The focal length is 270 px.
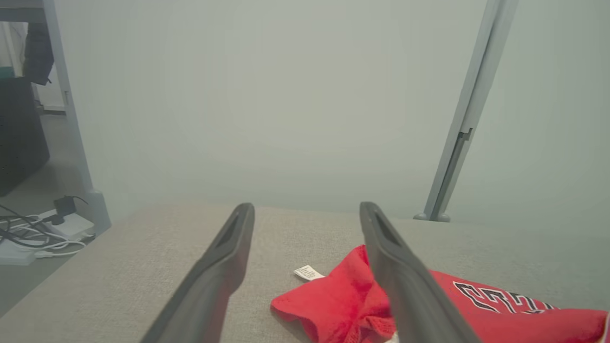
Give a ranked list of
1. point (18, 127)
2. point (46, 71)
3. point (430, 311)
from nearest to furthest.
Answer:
point (430, 311) → point (18, 127) → point (46, 71)

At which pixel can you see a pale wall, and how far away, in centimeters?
[290,92], 66.9 centimeters

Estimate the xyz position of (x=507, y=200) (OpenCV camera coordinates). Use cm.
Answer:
(61.3, 8.7, 77.0)

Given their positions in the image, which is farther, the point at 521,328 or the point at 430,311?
the point at 521,328

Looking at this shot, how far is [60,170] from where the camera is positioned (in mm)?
1473

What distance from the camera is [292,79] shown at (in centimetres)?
65.8

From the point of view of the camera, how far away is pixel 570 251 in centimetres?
41.1

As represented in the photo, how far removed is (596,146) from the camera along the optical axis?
698mm

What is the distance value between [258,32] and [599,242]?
2.698 feet

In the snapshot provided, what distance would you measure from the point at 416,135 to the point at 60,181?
1692 millimetres

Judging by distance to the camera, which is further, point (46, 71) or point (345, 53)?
point (46, 71)

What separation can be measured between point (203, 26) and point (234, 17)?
0.072 m

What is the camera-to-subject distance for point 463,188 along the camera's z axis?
76.5 cm

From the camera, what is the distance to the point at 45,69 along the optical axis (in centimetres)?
149.3

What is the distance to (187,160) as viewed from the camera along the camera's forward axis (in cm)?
72.8

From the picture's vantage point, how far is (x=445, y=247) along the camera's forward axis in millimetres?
392

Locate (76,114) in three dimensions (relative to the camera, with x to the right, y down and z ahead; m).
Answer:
(-0.578, -0.146, 0.678)
